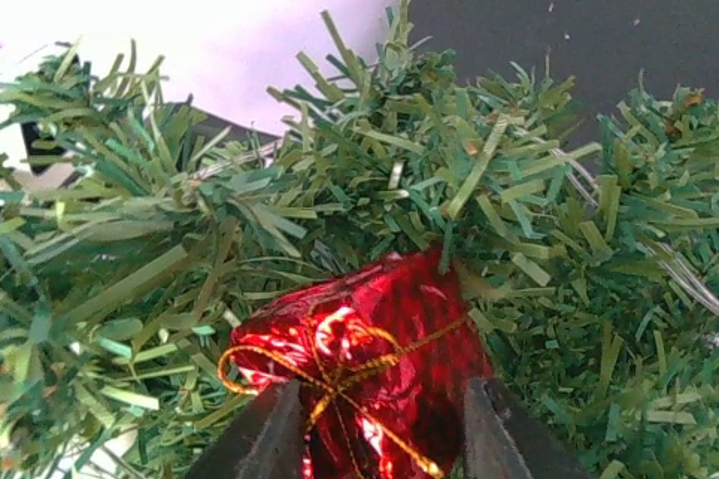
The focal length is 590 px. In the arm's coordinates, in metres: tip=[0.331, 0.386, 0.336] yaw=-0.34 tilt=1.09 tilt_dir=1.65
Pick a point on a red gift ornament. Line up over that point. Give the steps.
Red gift ornament: at (381, 345)
Spot straight below the gripper: (398, 411)
Error right in the image ≈ -0.001 m
Error up in the image ≈ 0.010 m
Image right, in the arm's axes = (cos(yaw), sin(yaw)) = (cos(-0.34), sin(-0.34)) = (0.943, -0.333)
Image up, in the arm's axes = (-sin(yaw), cos(yaw)) = (0.333, 0.943)
Move = error right · image right + error up · image up = -0.001 · (0.943, -0.333) + 0.010 · (0.333, 0.943) = (0.002, 0.010) m
Target = tip + move = (0.331, 0.386) + (0.002, 0.010) = (0.333, 0.396) m
Distance to move = √(0.002² + 0.010²) = 0.010 m
Already lined up (within 0.02 m)? 0.010 < 0.02, so yes
